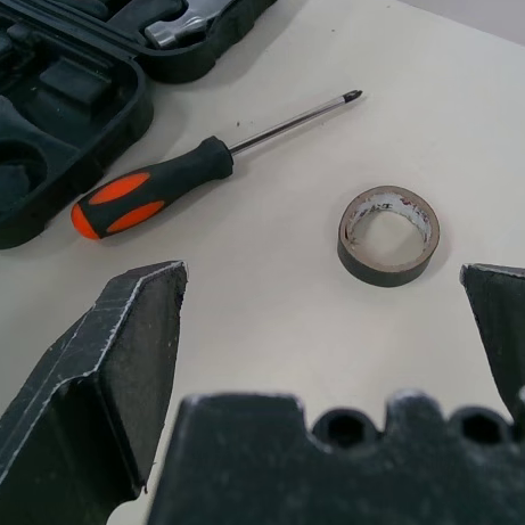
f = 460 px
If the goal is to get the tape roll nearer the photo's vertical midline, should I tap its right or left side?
right
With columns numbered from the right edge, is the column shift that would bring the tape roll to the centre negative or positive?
positive
